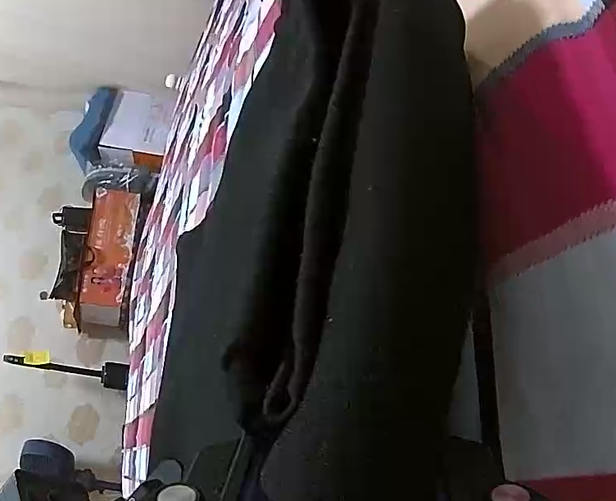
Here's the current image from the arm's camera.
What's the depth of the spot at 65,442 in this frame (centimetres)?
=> approx. 197.1 cm
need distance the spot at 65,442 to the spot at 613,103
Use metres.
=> approx. 2.381 m
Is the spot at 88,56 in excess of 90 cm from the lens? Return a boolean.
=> true
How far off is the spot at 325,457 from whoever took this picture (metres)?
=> approx. 0.083 m
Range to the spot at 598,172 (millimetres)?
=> approx. 110 mm
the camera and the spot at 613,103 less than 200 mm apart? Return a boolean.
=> true
